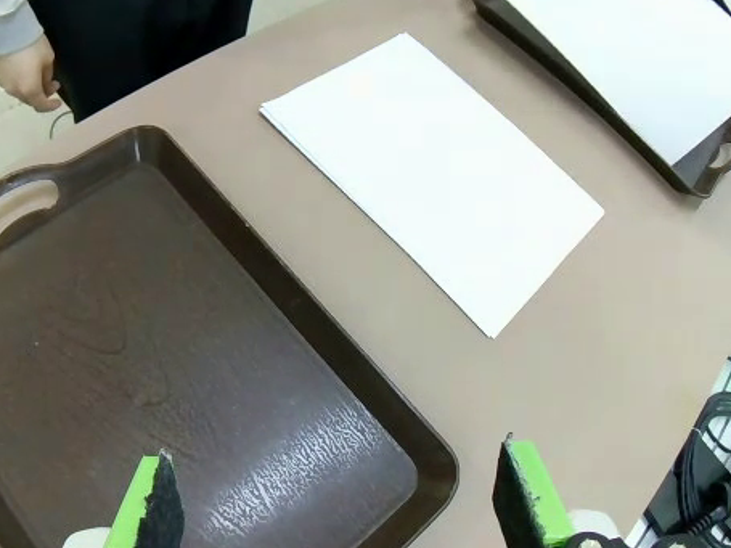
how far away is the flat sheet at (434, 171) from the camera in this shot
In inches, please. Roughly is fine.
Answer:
~21 in
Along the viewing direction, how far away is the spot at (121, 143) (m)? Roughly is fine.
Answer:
~0.45 m
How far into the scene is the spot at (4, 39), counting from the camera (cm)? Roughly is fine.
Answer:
~49 cm
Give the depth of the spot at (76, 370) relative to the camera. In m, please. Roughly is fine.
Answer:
~0.38 m
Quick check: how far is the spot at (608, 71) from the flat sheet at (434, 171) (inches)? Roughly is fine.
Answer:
~10 in
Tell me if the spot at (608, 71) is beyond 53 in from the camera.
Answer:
nope
